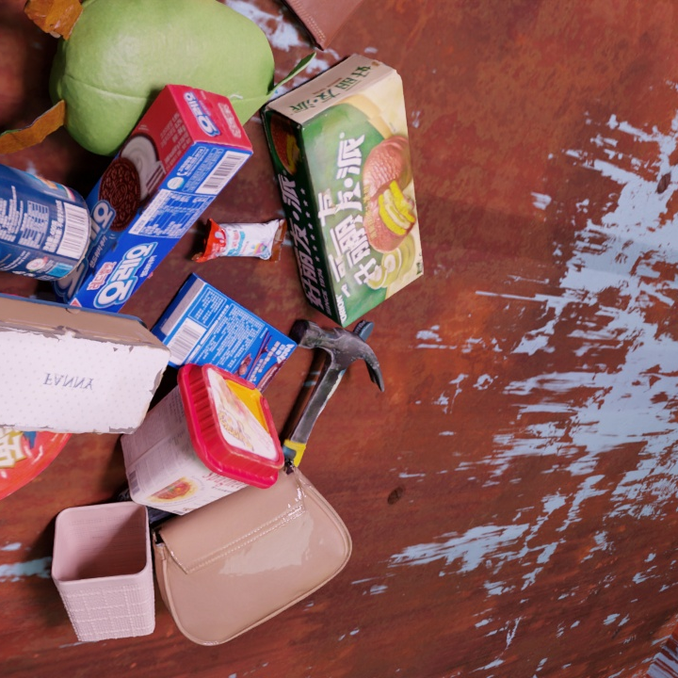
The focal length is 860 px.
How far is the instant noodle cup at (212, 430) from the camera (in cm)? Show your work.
Edges: (121, 445), (281, 445)
Physical size ≈ 15.2 cm
Size in pixels = 281 − 121 = 160 px
Depth = focal length × physical size ÷ size in pixels = 860 × 15.2 ÷ 160 = 81.7 cm
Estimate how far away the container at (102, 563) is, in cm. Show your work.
Edges: (101, 504), (101, 640)
Physical size ≈ 13.5 cm
Size in pixels = 640 − 504 = 136 px
Depth = focal length × physical size ÷ size in pixels = 860 × 13.5 ÷ 136 = 85.4 cm
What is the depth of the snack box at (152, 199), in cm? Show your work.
Edges: (226, 97), (69, 305)
Physical size ≈ 19.5 cm
Size in pixels = √((226 − 69)² + (305 − 97)²) = 261 px
Depth = focal length × physical size ÷ size in pixels = 860 × 19.5 ÷ 261 = 64.3 cm
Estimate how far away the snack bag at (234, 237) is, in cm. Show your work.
Edges: (192, 259), (286, 222)
Physical size ≈ 9.4 cm
Size in pixels = √((286 − 192)² + (259 − 222)²) = 101 px
Depth = focal length × physical size ÷ size in pixels = 860 × 9.4 ÷ 101 = 80.0 cm
